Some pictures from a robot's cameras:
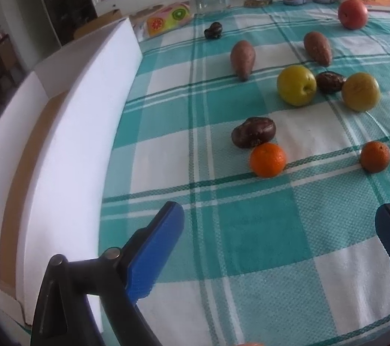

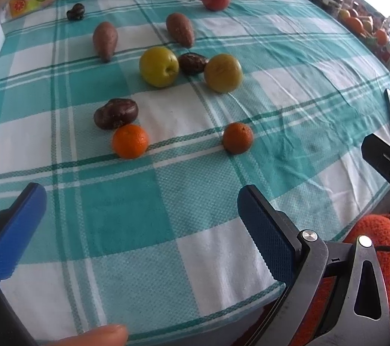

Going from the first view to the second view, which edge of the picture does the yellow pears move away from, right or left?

right

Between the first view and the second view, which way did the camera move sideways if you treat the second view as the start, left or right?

left

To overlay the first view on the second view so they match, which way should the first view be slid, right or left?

left

